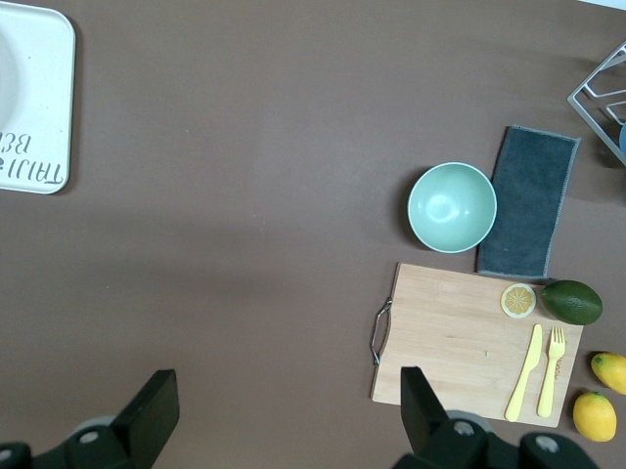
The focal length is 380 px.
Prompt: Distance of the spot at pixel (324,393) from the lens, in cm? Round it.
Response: 63 centimeters.

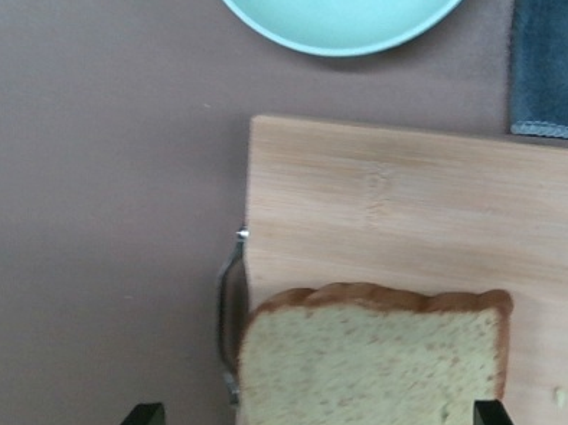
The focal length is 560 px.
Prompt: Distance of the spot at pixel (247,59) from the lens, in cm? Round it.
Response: 30 centimeters.

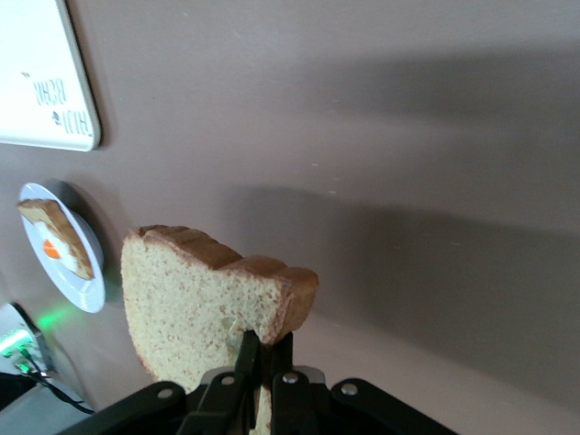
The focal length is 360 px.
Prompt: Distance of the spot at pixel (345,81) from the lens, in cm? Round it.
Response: 23 centimeters.

